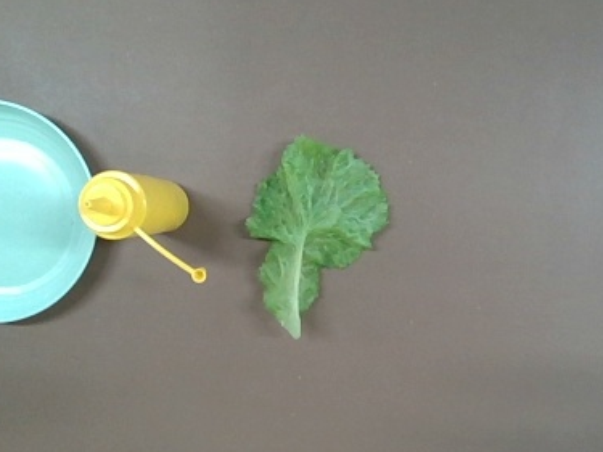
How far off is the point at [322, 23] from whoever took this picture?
22.3 inches
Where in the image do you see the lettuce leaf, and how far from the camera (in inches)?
[312, 226], 21.7 inches
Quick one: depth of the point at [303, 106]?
22.4 inches
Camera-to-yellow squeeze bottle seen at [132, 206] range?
16.8 inches
